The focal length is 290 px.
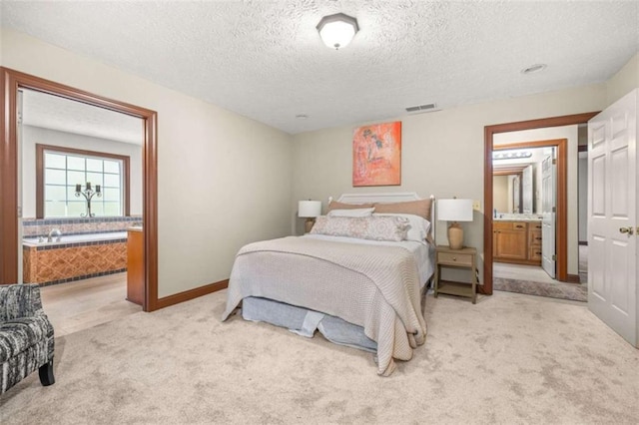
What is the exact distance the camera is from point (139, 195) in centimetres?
614

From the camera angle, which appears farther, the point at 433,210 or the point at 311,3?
the point at 433,210

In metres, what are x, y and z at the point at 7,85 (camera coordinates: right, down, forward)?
(-2.34, -0.96, 2.15)

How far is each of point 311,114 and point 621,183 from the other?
11.1ft

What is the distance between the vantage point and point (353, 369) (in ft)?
6.44

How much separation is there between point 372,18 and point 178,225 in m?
2.88

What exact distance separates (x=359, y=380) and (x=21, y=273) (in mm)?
2793

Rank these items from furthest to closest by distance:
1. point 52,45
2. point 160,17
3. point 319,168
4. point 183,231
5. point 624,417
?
point 319,168
point 183,231
point 52,45
point 160,17
point 624,417

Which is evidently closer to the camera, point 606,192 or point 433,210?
point 606,192

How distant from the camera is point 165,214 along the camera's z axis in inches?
127

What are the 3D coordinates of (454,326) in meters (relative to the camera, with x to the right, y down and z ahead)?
(1.26, 1.06, 2.67)

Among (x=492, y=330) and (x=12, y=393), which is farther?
(x=492, y=330)

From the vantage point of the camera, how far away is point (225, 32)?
2195 millimetres

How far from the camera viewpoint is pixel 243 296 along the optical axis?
2.76m

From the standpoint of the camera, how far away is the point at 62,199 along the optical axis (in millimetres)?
5277

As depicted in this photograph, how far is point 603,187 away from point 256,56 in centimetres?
349

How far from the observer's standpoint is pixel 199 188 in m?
3.60

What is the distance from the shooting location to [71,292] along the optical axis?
3.87 m

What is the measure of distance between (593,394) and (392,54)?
2.75 meters

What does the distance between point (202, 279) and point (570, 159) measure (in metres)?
5.51

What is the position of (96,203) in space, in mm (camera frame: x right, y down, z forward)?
(-4445, -189, 5711)

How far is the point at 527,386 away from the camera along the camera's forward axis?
1766mm

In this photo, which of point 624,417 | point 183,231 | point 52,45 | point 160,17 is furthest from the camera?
point 183,231
